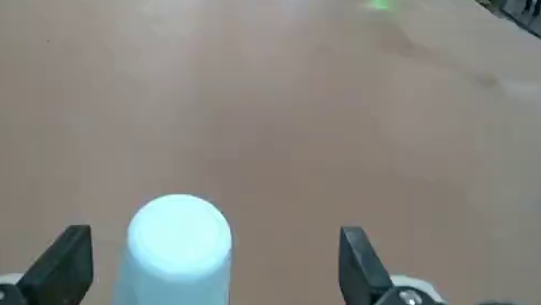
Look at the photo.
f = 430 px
**How far back from the lens is the small pale sky-blue plastic tumbler at x=171, y=289?**
22.0 centimeters

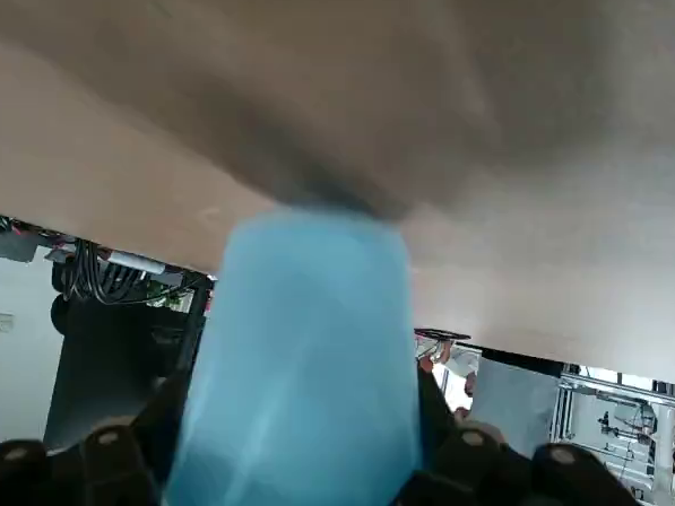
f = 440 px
**How far back from the lens is the small pale sky-blue plastic tumbler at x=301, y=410?**
11.2 centimeters

